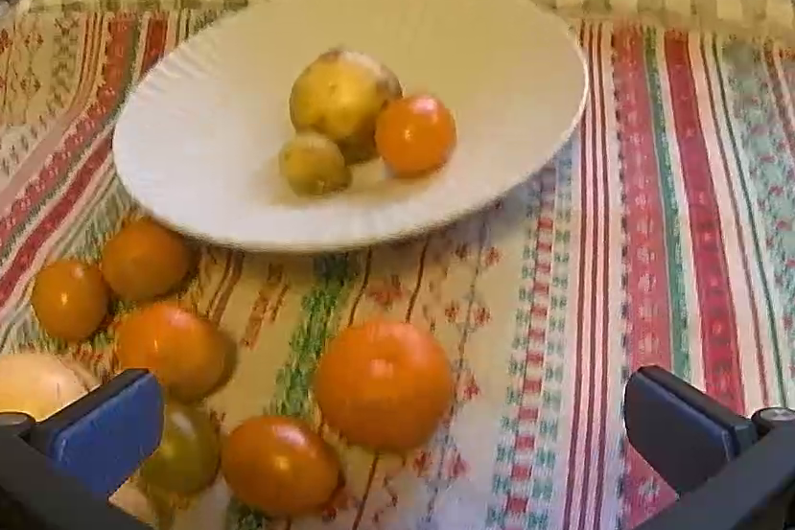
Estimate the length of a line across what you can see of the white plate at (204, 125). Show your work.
Real size ≈ 20.9 cm
Edge pixels: (115, 164), (584, 65)
Apparent size = √((584 - 115)² + (164 - 65)²) = 479 px
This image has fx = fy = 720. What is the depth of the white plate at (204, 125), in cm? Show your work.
Depth = focal length · real size / apparent size = 720 · 20.9 / 479 = 31.4 cm
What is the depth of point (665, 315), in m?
0.257
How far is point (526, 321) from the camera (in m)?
0.257
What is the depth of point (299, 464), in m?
0.201
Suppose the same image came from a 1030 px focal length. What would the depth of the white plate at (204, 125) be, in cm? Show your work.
Depth = focal length · real size / apparent size = 1030 · 20.9 / 479 = 44.9 cm
